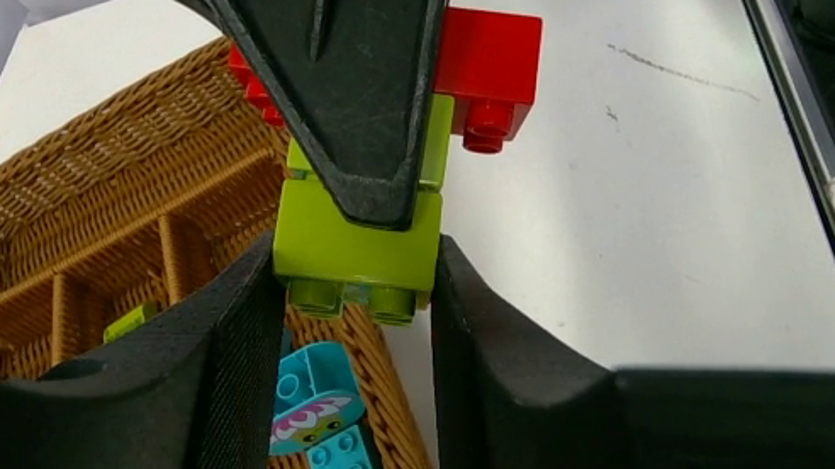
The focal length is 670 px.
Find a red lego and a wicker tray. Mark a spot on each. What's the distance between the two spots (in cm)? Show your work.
Red lego: pixel (486, 65), depth ≈ 13.7 cm
Wicker tray: pixel (121, 165), depth ≈ 53.8 cm
Difference in the image plane ≈ 23.5 cm
Depth difference = 53.8 − 13.7 = 40.1 cm
Distance = √(difference in the image plane² + depth difference²) = √(23.5² + 40.1²) = 46.5 cm
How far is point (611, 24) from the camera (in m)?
0.45
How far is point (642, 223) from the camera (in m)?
0.37
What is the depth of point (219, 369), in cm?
8.5
